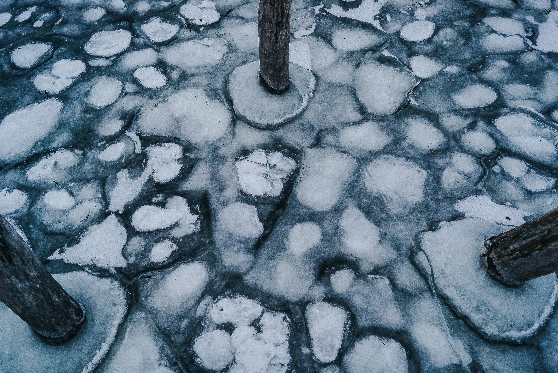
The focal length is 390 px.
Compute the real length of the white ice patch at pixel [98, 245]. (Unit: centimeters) 59 centimeters
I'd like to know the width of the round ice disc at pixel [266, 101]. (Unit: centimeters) 69 centimeters
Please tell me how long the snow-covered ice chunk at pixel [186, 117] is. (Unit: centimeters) 82 centimeters
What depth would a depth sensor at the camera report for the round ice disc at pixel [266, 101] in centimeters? 333 centimeters
